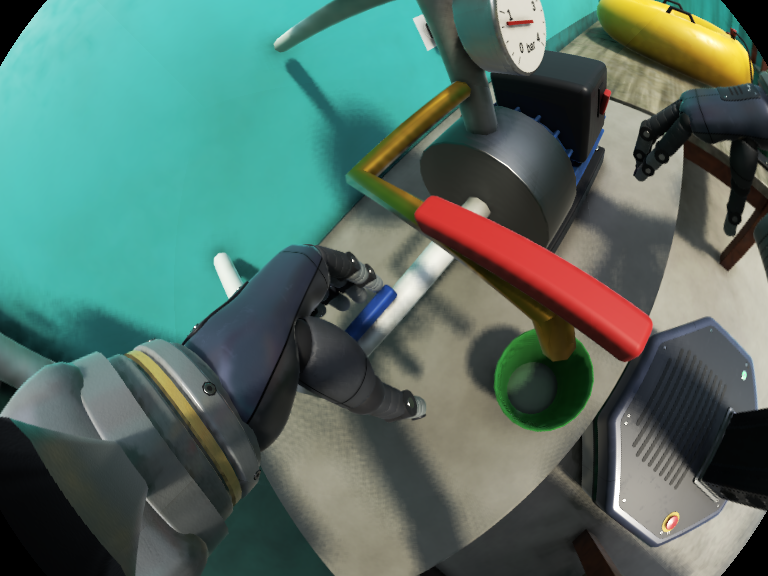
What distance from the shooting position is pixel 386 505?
0.798ft

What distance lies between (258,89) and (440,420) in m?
0.484

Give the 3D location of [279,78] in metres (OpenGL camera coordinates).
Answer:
(-0.148, 0.297, -0.277)

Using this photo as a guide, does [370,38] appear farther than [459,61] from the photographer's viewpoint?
Yes

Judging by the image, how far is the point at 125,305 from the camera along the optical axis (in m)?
0.282

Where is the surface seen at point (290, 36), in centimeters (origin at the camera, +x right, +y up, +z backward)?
(-10.6, 28.5, -19.4)

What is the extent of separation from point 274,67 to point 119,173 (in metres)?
0.255

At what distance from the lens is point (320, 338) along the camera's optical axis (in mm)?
96

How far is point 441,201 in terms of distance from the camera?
0.276 feet

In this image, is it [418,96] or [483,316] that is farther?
[418,96]

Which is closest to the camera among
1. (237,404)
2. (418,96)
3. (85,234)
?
(237,404)

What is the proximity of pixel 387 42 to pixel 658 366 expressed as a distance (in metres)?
0.802

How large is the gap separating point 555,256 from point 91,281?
0.506 metres

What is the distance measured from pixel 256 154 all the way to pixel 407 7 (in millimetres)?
393

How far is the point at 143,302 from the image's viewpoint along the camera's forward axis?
0.999ft

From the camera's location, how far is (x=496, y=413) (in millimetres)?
246

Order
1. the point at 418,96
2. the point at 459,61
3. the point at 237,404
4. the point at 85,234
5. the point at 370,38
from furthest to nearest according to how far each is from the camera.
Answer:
the point at 418,96 → the point at 370,38 → the point at 85,234 → the point at 459,61 → the point at 237,404

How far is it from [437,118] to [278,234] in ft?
1.145

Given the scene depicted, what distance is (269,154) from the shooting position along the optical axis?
338 mm

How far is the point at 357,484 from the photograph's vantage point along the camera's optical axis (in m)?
0.269

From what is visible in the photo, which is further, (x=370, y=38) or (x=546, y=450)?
(x=370, y=38)

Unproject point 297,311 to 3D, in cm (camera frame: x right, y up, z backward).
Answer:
(-3.3, -0.9, -9.8)

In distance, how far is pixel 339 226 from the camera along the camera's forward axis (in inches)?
18.92
